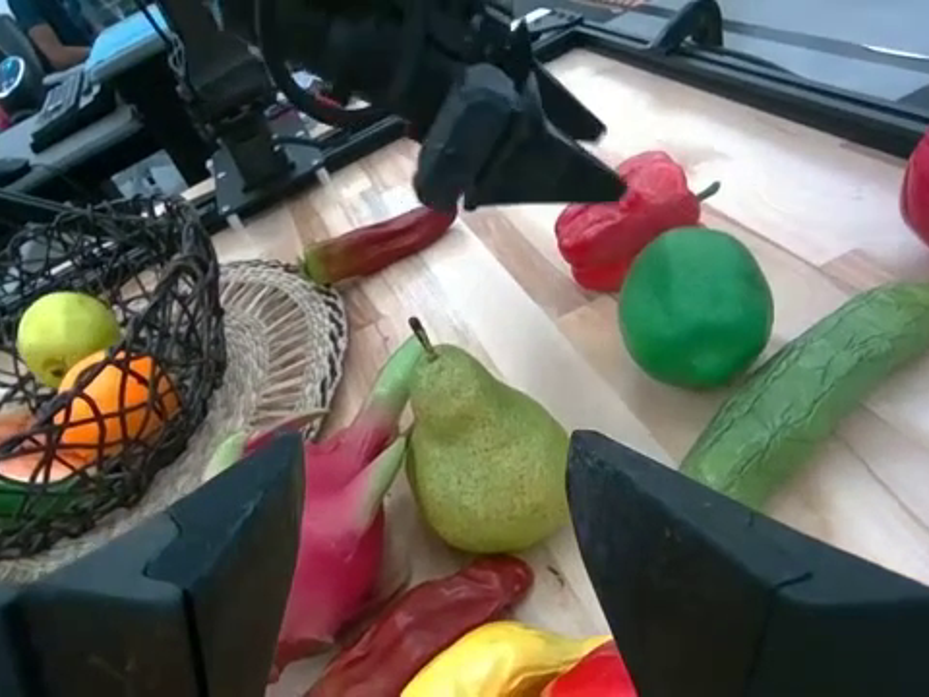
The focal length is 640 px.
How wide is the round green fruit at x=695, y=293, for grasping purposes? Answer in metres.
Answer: About 0.071 m.
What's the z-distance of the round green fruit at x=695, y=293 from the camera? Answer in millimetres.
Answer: About 283 mm.
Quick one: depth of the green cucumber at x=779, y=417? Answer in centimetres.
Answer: About 24.9 cm.
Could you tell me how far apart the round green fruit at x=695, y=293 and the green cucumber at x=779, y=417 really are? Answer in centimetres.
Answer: About 6.4 cm.
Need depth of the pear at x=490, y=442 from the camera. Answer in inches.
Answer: About 10.4 in.
